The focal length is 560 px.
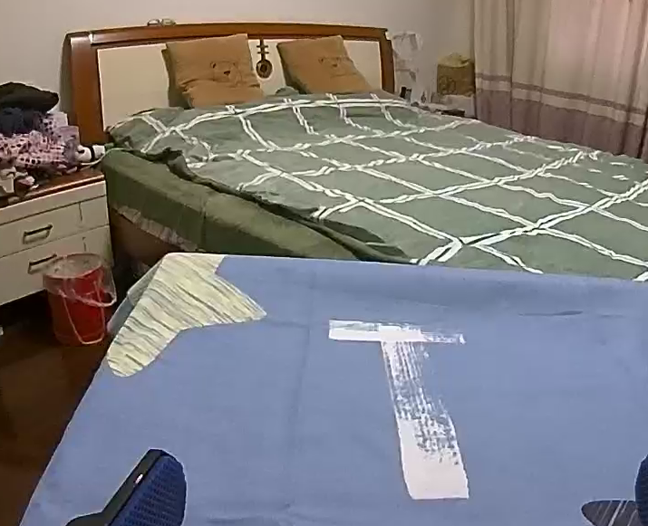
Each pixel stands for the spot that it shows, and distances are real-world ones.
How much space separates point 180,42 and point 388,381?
7.582 ft

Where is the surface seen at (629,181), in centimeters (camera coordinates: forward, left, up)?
(189.0, -115.3, 33.3)

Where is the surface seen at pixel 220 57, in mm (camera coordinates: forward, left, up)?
(2420, 493, 943)

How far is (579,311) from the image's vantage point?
521 millimetres

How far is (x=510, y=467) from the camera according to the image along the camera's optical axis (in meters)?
0.34

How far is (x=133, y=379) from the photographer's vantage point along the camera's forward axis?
425 mm

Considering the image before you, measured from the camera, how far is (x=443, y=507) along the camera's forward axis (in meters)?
0.31

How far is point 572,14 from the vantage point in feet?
9.73

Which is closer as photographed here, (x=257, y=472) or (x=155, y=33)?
(x=257, y=472)

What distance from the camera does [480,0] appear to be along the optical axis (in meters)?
3.39

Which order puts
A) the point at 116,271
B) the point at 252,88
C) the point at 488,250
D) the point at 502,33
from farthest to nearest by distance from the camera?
the point at 502,33 → the point at 252,88 → the point at 116,271 → the point at 488,250

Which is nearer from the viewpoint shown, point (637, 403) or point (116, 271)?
point (637, 403)

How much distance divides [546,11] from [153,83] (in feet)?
7.86

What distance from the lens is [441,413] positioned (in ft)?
1.29

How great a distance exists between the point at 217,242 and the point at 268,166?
0.37m

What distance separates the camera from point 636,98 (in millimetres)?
2797

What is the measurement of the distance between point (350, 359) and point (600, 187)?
164.6 centimetres

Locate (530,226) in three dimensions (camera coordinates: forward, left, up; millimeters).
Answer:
(1332, -515, 96)

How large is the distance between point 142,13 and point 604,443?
2.52m

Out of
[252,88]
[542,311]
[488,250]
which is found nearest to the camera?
[542,311]

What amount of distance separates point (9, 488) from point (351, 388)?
4.283ft

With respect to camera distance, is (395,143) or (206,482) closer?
(206,482)

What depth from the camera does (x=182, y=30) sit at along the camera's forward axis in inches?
93.37
